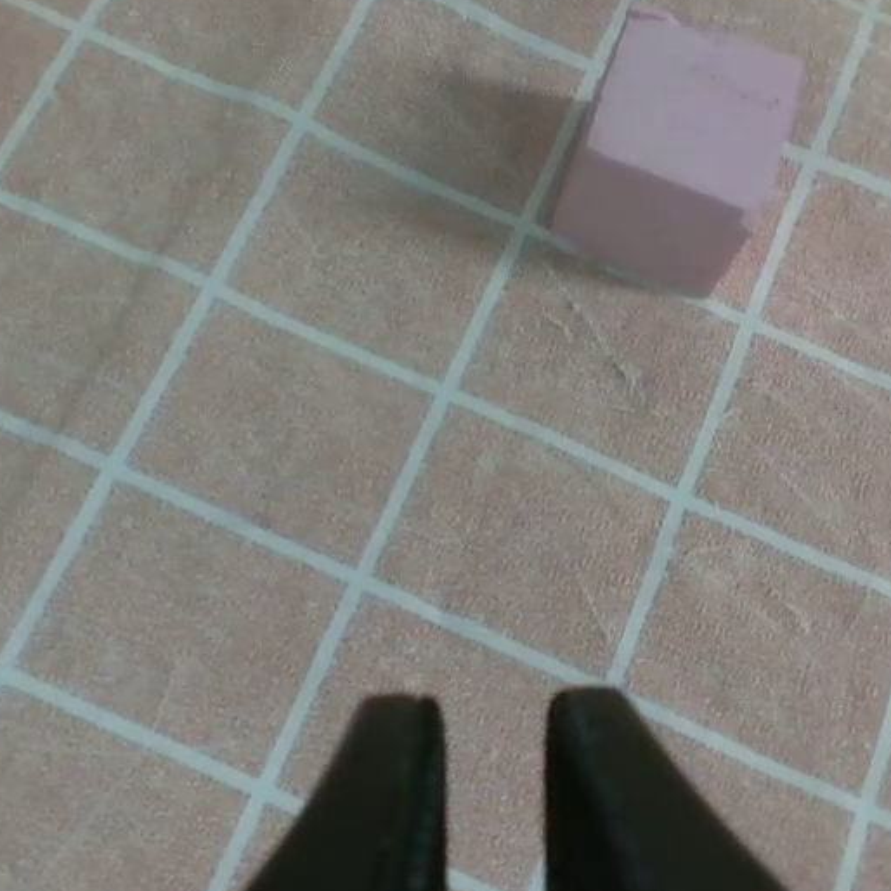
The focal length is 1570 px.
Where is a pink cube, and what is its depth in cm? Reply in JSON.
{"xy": [683, 169], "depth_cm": 27.8}
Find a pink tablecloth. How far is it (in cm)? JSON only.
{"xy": [841, 534], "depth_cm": 29.2}
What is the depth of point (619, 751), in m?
0.102
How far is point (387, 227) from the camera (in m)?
0.306
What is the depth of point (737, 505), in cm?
29.2
